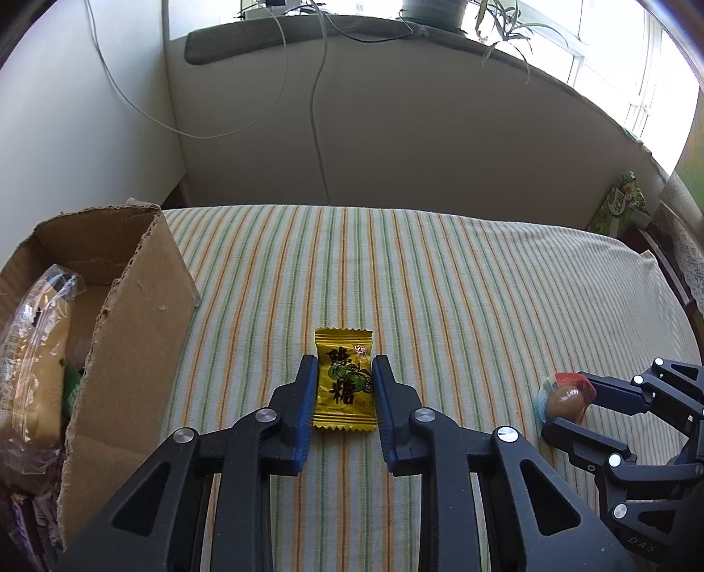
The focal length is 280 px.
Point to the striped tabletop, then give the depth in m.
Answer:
[462, 281], 0.171 m

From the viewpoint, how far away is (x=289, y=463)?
0.063 m

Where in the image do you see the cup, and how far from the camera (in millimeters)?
(563,395), 107 millimeters

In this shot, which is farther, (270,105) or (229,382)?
(270,105)

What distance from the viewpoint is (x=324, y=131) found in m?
0.459

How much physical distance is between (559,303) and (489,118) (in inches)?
18.18

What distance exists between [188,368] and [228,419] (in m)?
0.036

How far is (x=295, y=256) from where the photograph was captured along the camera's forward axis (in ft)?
0.557

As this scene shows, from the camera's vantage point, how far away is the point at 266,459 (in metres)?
0.063

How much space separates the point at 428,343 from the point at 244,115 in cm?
51.1

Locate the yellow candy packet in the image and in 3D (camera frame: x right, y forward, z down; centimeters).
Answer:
(344, 386), at (-0.3, 11.4, 4.3)

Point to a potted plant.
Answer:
(433, 6)

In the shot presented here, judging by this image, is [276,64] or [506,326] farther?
[276,64]

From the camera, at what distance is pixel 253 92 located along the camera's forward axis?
15.22 inches

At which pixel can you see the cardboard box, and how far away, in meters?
[127, 318], 0.074 meters

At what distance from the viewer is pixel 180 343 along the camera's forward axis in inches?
4.74

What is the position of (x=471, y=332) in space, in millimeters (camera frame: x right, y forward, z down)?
(69, 147, 27)

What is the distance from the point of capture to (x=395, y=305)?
0.154m

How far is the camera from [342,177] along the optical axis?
1.766 feet

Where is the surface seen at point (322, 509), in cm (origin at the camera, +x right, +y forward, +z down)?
(-1.1, 8.5, 9.2)

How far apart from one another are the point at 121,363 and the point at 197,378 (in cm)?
5.1

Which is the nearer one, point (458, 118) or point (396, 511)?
point (396, 511)
